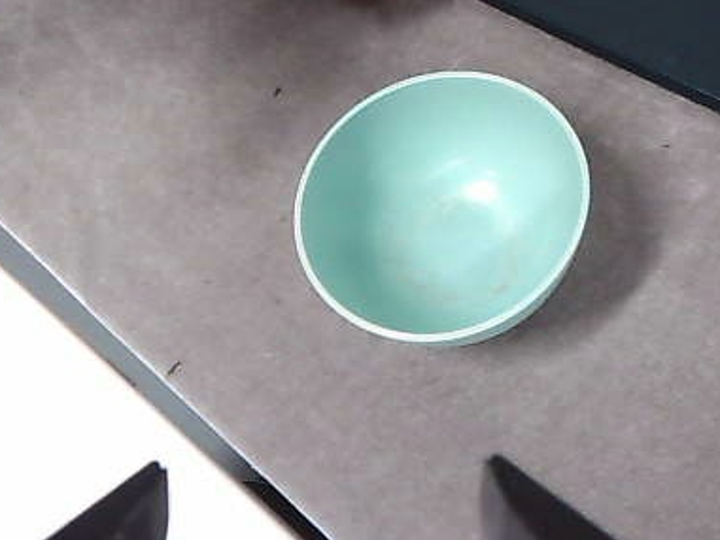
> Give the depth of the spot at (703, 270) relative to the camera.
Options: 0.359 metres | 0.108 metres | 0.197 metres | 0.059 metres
0.359 metres
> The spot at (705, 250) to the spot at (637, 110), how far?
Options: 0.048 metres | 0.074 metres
0.074 metres
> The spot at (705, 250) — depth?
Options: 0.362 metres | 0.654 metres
0.362 metres
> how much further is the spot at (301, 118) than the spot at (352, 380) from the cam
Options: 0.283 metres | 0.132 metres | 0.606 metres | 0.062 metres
0.062 metres
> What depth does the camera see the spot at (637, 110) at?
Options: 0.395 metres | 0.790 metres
0.395 metres
